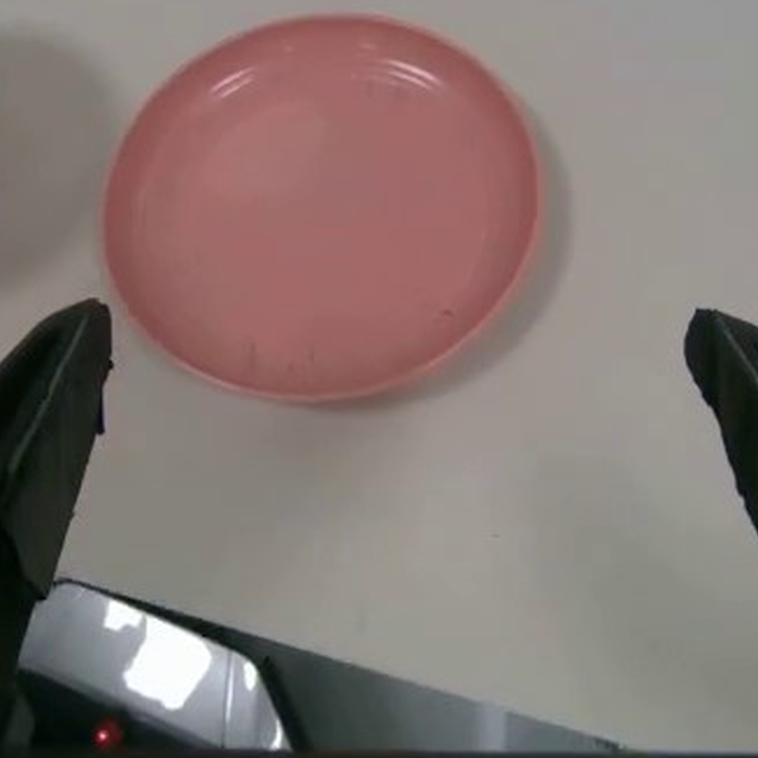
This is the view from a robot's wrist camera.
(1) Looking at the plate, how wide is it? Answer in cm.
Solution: 18.0 cm
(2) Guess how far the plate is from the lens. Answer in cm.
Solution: 32.5 cm
